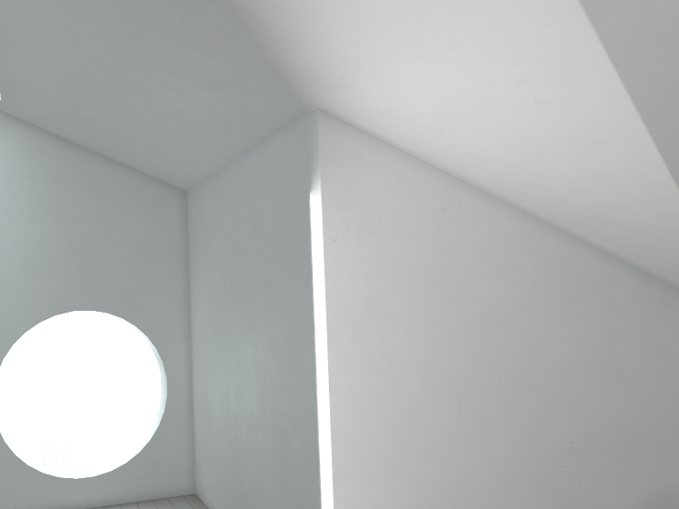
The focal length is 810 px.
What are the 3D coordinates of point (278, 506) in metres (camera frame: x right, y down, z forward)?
(-0.35, 1.47, 4.73)

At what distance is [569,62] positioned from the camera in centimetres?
274

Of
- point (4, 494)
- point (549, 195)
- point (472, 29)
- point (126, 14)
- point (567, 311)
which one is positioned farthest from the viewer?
point (4, 494)

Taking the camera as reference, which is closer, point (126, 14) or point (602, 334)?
point (126, 14)

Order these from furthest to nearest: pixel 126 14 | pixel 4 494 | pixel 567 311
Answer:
pixel 4 494, pixel 567 311, pixel 126 14

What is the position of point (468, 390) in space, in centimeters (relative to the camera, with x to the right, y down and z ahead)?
(67, 71, 421)

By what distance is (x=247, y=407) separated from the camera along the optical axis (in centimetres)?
533

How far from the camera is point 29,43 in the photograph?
4597mm

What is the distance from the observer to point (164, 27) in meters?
3.69

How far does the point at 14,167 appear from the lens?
21.6 feet

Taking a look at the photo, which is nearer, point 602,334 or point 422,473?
point 422,473

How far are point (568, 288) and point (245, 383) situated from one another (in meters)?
2.19

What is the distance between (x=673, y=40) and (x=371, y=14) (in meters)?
1.03

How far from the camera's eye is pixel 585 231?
172 inches

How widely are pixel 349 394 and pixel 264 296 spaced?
115 centimetres

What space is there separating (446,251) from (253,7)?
5.49 ft

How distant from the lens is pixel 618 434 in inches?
179

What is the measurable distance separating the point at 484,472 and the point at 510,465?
6.5 inches

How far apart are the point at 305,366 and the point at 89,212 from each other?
3329 mm

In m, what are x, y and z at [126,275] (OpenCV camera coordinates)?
(-1.80, 0.18, 6.87)

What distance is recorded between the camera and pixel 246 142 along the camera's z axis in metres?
4.99

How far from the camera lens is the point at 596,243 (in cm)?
450

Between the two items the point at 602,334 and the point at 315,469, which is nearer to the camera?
the point at 315,469
